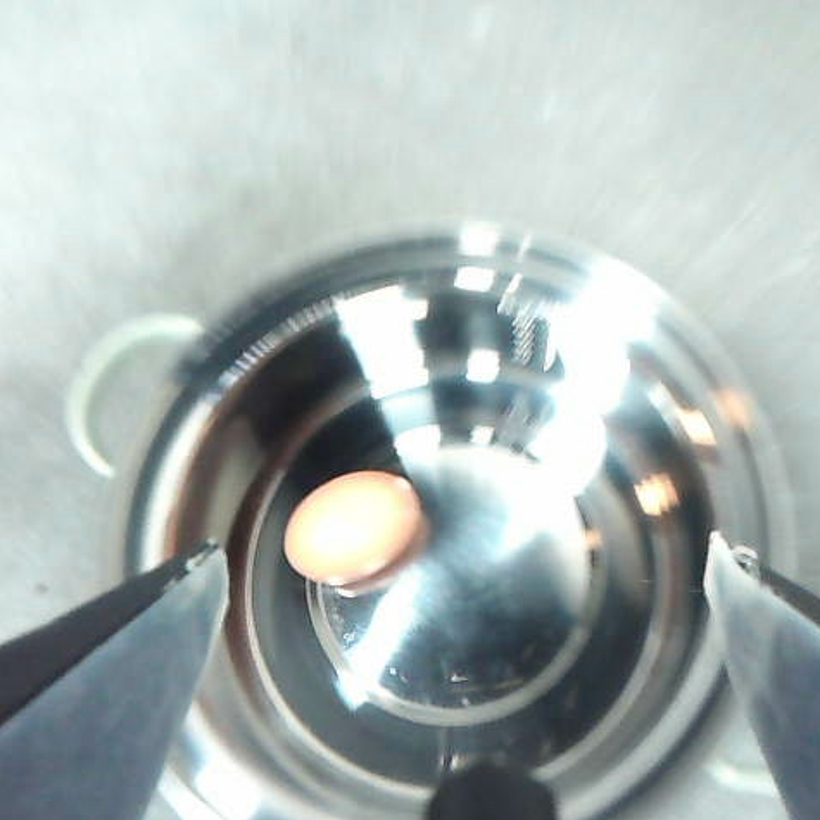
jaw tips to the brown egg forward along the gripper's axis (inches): 6.4
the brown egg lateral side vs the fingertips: left
